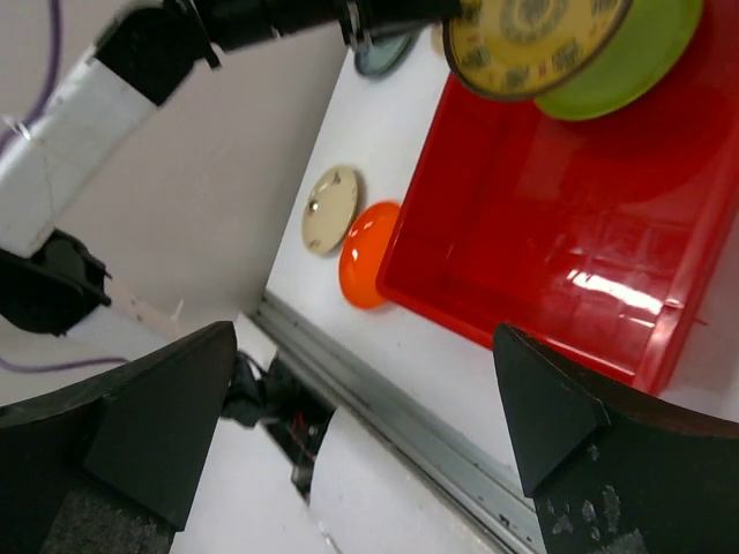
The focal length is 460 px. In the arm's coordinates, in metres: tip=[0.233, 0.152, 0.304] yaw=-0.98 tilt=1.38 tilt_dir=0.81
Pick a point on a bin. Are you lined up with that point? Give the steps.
Bin: pixel (542, 242)
Where the gripper would land if lowered vertically: (674, 406)
Gap right in the image ≈ -0.078 m
Gap up in the image ≈ 0.158 m
Image right, in the arm's axes = (cos(yaw), sin(yaw)) = (cos(-0.98), sin(-0.98)) = (0.557, -0.830)
Image up, in the arm's axes = (-sin(yaw), cos(yaw)) = (0.830, 0.557)
Move = gap right × image right + gap up × image up = -0.078 × (0.557, -0.830) + 0.158 × (0.830, 0.557) = (0.088, 0.153) m
New position = tip + move = (0.233, 0.152) + (0.088, 0.153) = (0.321, 0.305) m
Length of the move = √(0.088² + 0.153²) = 0.177 m
Lined up (within 0.02 m)? 0.177 ≥ 0.02, so no
